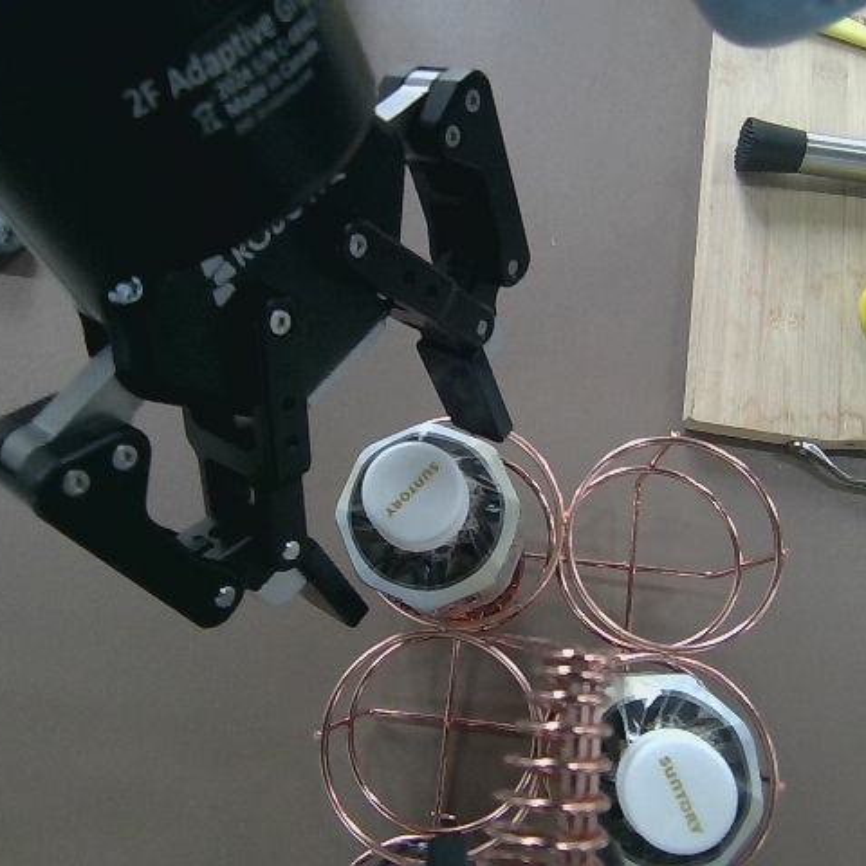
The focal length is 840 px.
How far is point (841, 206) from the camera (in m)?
0.521
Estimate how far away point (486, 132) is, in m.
0.203
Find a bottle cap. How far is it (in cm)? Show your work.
Location: (673, 780)
Endpoints: (617, 792), (737, 792)
Size in pixels = 737 - 617 = 120 px
Actual size ≈ 4.0 cm
Distance from the camera = focal length * actual size / size in pixels = 840 * 4.0 / 120 = 28.0 cm
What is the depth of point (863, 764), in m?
0.432
